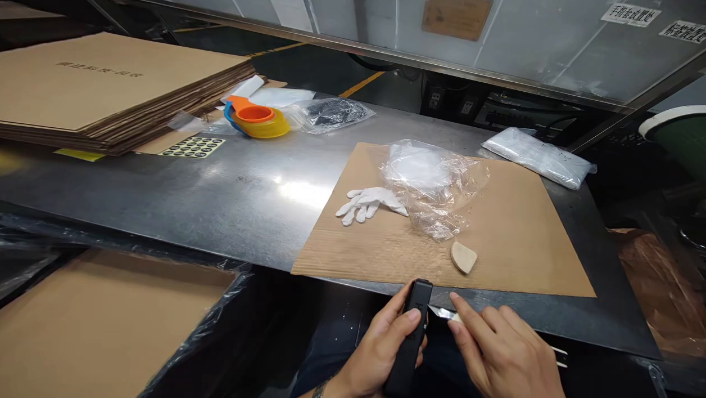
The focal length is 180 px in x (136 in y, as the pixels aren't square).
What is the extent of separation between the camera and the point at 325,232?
1.233 feet

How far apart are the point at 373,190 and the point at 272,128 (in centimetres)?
36.7

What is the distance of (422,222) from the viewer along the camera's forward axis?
0.335 metres

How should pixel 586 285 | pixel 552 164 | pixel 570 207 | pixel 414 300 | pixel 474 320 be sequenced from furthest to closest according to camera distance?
pixel 552 164 → pixel 570 207 → pixel 586 285 → pixel 414 300 → pixel 474 320

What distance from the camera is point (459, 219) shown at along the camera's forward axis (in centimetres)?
31.0

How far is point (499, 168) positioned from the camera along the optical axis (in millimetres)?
416

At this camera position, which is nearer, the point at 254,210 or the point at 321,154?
the point at 254,210

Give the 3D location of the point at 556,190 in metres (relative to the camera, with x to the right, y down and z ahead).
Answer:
(0.554, -0.030, 0.350)

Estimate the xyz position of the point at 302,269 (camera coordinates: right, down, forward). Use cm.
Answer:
(-7.7, 15.6, 34.2)

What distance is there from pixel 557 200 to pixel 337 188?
1.862ft

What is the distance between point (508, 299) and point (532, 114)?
1.908 meters

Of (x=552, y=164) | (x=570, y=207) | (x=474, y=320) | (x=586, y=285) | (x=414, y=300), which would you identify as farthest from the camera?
(x=552, y=164)

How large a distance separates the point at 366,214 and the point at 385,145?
0.276 metres

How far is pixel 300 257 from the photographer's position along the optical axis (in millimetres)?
353

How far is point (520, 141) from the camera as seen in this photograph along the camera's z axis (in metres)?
0.417

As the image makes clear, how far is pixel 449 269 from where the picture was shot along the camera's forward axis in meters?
0.288

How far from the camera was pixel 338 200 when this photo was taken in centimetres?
41.4

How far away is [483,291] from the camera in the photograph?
0.258m

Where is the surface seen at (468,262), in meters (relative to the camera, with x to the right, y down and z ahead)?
(0.198, 0.150, 0.271)

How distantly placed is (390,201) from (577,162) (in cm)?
57.3

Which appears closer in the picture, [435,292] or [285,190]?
[435,292]

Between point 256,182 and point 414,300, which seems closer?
point 414,300

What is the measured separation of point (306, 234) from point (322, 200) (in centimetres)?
9.6
